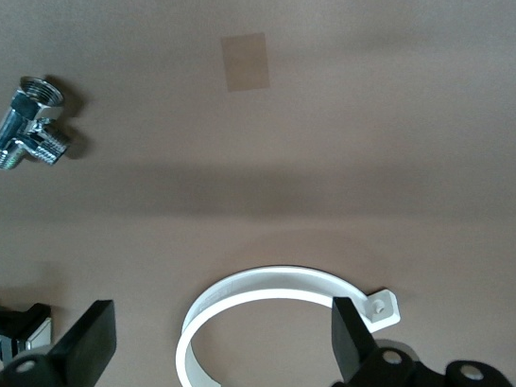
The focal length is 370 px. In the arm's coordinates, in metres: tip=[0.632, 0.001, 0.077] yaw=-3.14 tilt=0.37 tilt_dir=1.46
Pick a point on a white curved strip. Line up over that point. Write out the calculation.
White curved strip: at (278, 281)
Where the gripper would land: (237, 206)
Offset right in the image: about 0.027 m
Offset up in the image: about -0.052 m
Image right, in the arm's axes = (cos(yaw), sin(yaw)) = (cos(-3.14), sin(-3.14)) = (-1.000, -0.002)
Image up, in the arm's axes = (-sin(yaw), cos(yaw)) = (0.002, -1.000)
Move = offset right * image right + offset up * image up = 0.027 * (-1.000, -0.002) + (-0.052) * (0.002, -1.000) = (-0.027, 0.052) m
New position = tip + move = (0.632, 0.001) + (-0.027, 0.052) = (0.605, 0.053) m
Distance to move = sqrt((-0.027)^2 + 0.052^2) = 0.059 m
Lined up before the move (within 0.02 m)? 0.059 >= 0.02, so no
